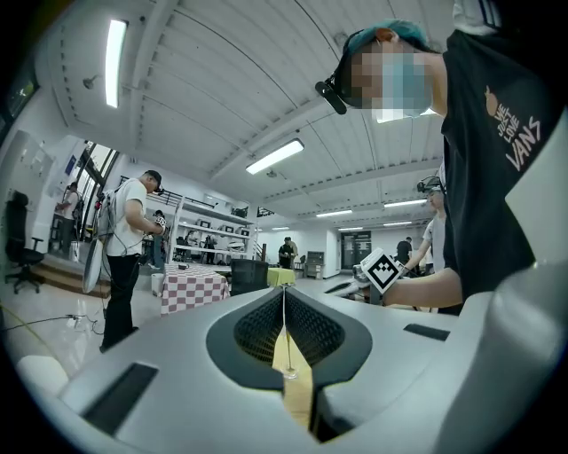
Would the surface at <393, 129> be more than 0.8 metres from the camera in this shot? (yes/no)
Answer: yes
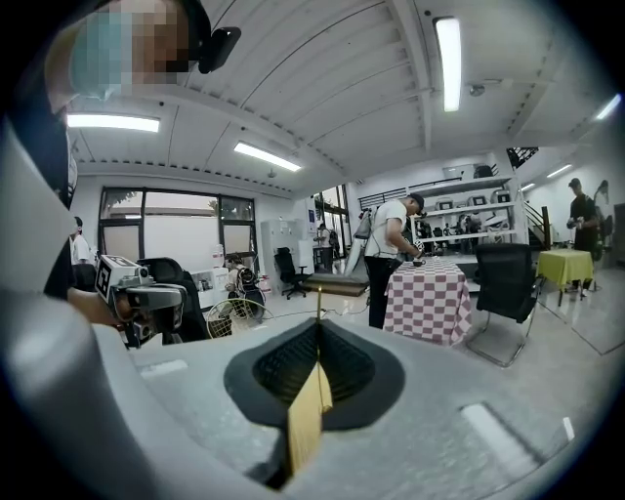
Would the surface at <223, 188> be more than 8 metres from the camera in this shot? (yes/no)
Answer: no
